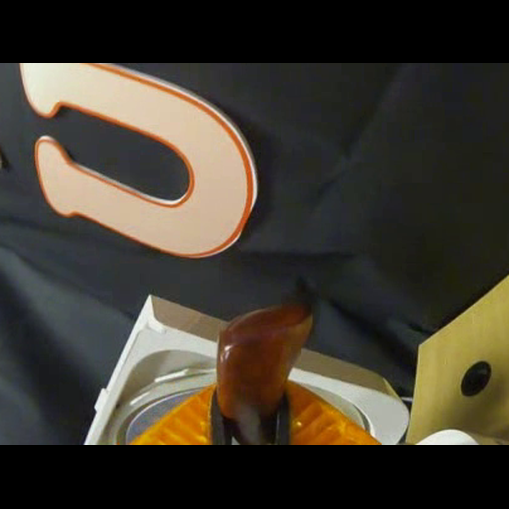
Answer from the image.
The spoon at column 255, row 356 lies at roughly 4 inches from the camera.
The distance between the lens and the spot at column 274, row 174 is 16 inches.
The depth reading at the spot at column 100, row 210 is 21 inches.
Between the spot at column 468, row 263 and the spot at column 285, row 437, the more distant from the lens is the spot at column 468, row 263.
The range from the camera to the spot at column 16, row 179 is 22 inches.
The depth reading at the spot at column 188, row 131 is 15 inches.
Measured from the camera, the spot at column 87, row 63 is 13 inches away.
